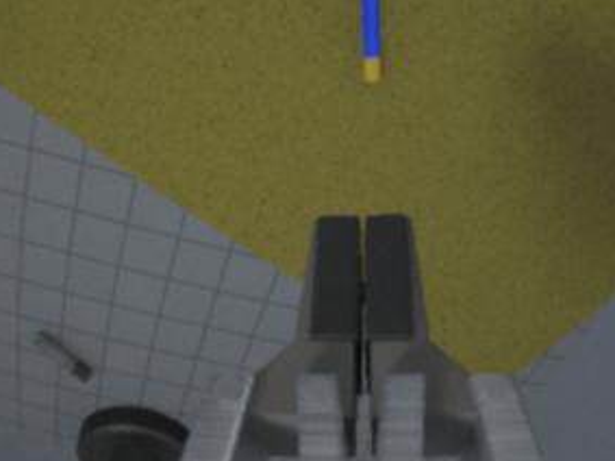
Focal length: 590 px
estimated depth of the spot at <81, 329>:
348 mm
the battery at pixel <61, 355> z distance from camera:
348 mm
the spot at <522, 188> distance from lens:
312 mm
